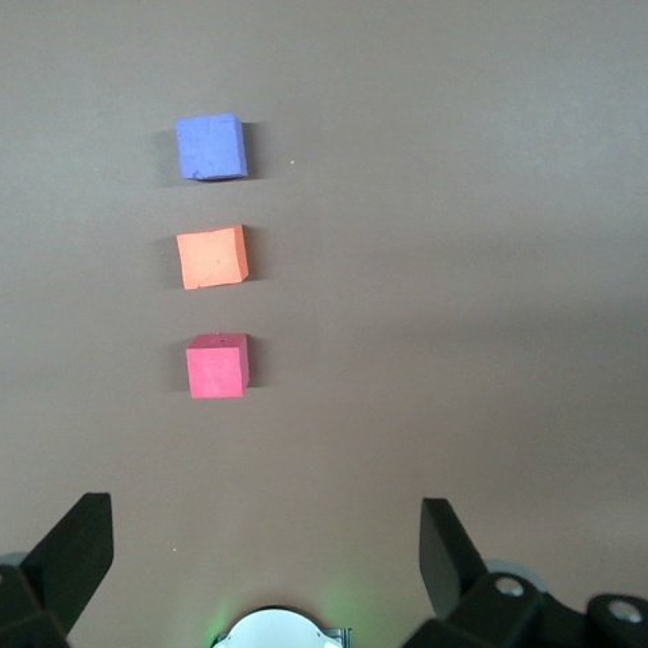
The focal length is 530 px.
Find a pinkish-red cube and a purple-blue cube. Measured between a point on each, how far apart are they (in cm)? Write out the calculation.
Pinkish-red cube: pixel (218, 366), depth: about 58.9 cm
Purple-blue cube: pixel (211, 146), depth: about 53.0 cm
Gap across the image: about 22.7 cm
Depth gap = 58.9 - 53.0 = 5.9 cm
Straight-line distance = sqrt(gap across the image^2 + depth gap^2) = sqrt(22.7^2 + 5.9^2) = 23.5 cm
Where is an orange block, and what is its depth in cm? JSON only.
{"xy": [213, 257], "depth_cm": 55.6}
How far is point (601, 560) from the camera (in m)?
0.70
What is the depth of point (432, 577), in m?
0.13
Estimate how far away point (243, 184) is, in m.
0.59
